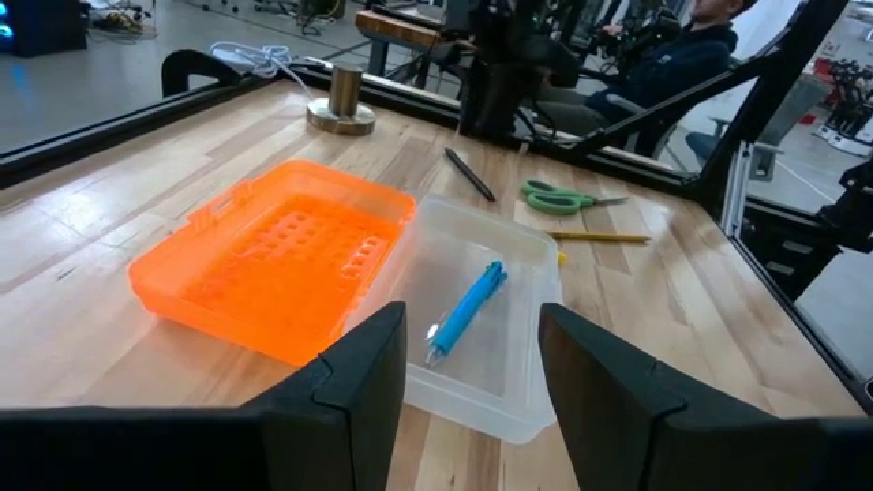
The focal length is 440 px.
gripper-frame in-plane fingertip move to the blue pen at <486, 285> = 0.03 m right and 0.10 m down.
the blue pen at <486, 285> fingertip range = 0.26 m.
